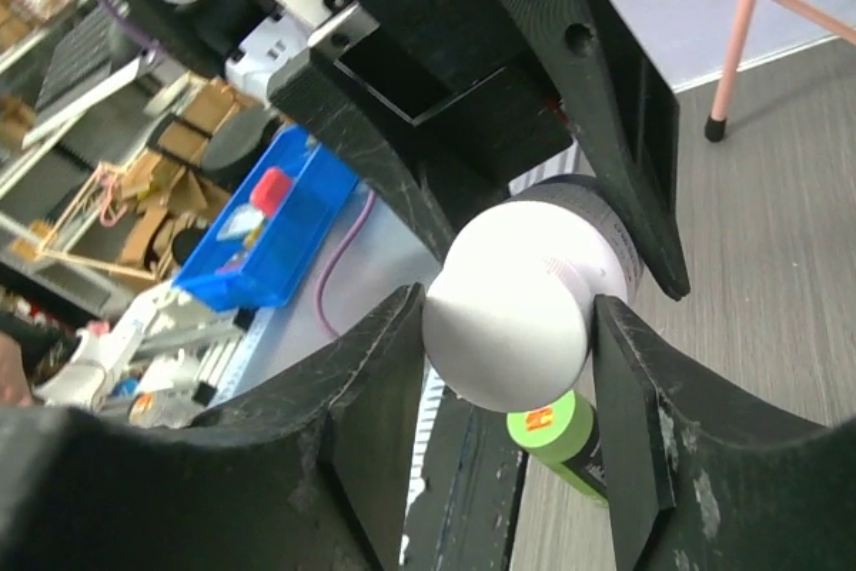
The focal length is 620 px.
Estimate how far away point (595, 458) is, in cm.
39.2
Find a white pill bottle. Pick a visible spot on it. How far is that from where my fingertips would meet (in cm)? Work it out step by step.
Where the fingertips would meet: at (507, 300), depth: about 14.9 cm
White pill bottle: at (544, 253), depth: about 13.9 cm
Ahead = object depth - fingertip depth = 13.9 - 14.9 = -1.0 cm
Right of the fingertips: about 0.9 cm
Down from the fingertips: about -1.2 cm
Straight-line distance = sqrt(ahead^2 + right^2 + down^2) = sqrt((-1.0)^2 + 0.9^2 + (-1.2)^2) = 1.8 cm
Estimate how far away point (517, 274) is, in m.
0.13
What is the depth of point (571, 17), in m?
0.17
